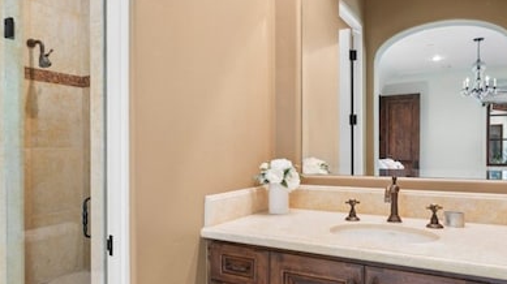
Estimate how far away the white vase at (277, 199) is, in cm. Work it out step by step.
Edges: (278, 184), (278, 215)
Actual span ≈ 15.7 cm
Apparent span = 215 − 184 = 31 px
Focal length ≈ 380 px
Depth = focal length × actual span / apparent span = 380 × 15.7 / 31 = 192.5 cm
